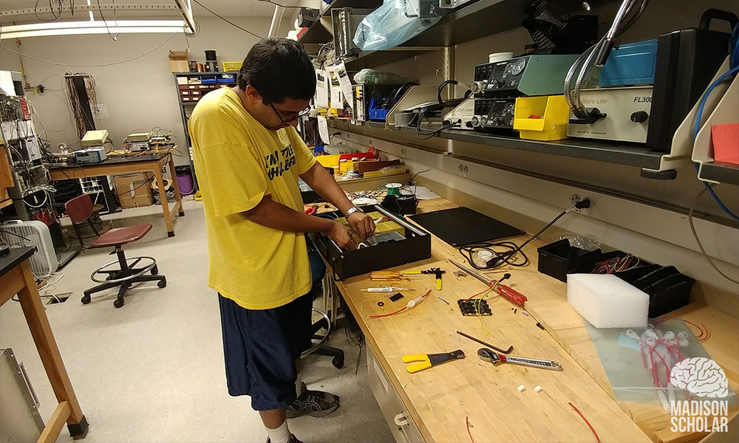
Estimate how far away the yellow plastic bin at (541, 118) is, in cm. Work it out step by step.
Edge pixels: (513, 117), (569, 117)
Physical span across the line of sight ≈ 14.5 cm
Span in pixels = 569 − 513 = 56 px
Focal length ≈ 370 px
Distance from the camera = focal length × physical span / span in pixels = 370 × 14.5 / 56 = 95.8 cm
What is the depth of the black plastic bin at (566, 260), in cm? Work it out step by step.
Edge pixels: (537, 251), (599, 251)
Physical span across the line of sight ≈ 19.7 cm
Span in pixels = 599 − 537 = 62 px
Distance from the camera = focal length × physical span / span in pixels = 370 × 19.7 / 62 = 117.6 cm
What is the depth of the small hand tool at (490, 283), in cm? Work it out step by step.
Edge pixels: (448, 259), (524, 305)
Physical span across the line of sight ≈ 25.7 cm
Span in pixels = √((524 − 448)² + (305 − 259)²) = 89 px
Distance from the camera = focal length × physical span / span in pixels = 370 × 25.7 / 89 = 106.8 cm
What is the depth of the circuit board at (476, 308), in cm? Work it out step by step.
Edge pixels: (458, 307), (489, 307)
Physical span across the line of sight ≈ 8.7 cm
Span in pixels = 489 − 458 = 31 px
Distance from the camera = focal length × physical span / span in pixels = 370 × 8.7 / 31 = 103.8 cm
